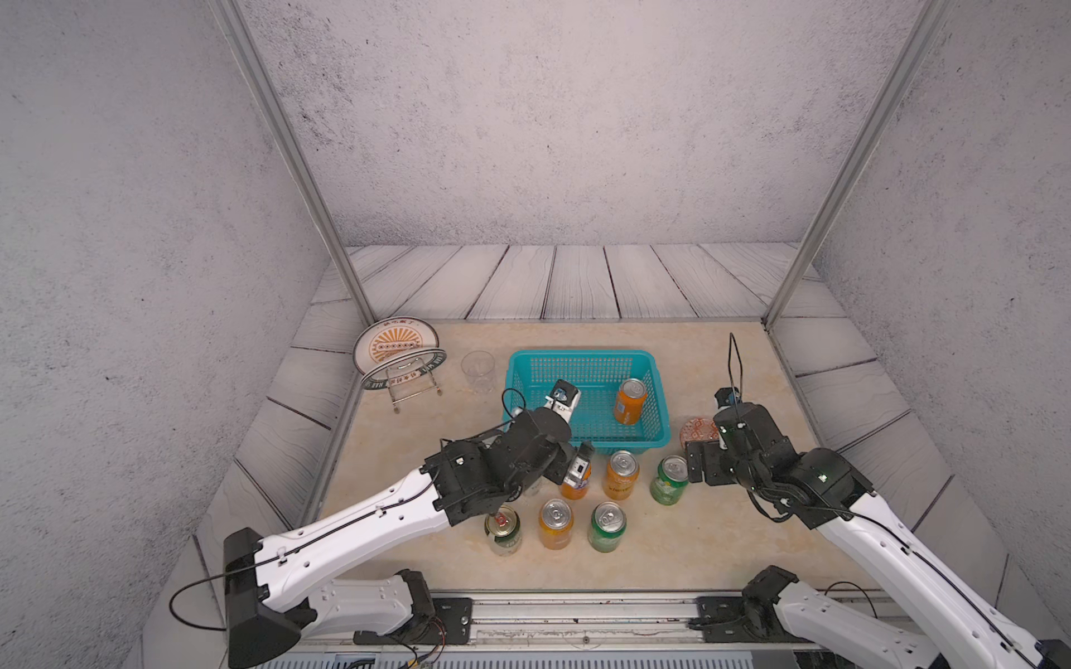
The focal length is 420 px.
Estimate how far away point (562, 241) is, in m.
1.067
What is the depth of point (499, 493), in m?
0.489
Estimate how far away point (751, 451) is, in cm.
54.3
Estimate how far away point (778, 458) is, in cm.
52.7
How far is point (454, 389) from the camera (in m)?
1.098
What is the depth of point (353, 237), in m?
1.062
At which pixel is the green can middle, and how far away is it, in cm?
(668, 485), 81.6 cm
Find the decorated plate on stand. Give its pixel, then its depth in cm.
(384, 342), 98.5 cm
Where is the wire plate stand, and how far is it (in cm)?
(407, 377), 105.2 cm
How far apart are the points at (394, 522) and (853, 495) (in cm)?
49.9
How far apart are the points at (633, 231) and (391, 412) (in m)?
0.744
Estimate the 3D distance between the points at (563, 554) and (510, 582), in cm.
11.1
